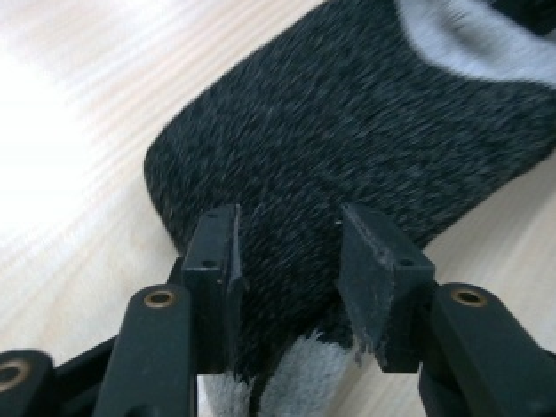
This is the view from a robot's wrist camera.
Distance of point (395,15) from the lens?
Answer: Point (395,15) sits about 0.156 meters away.
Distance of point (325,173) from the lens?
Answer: Point (325,173) sits about 0.119 meters away.
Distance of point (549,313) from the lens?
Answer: Point (549,313) sits about 0.145 meters away.
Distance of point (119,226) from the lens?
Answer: Point (119,226) sits about 0.169 meters away.
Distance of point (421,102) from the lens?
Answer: Point (421,102) sits about 0.133 meters away.
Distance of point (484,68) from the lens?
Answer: Point (484,68) sits about 0.142 meters away.
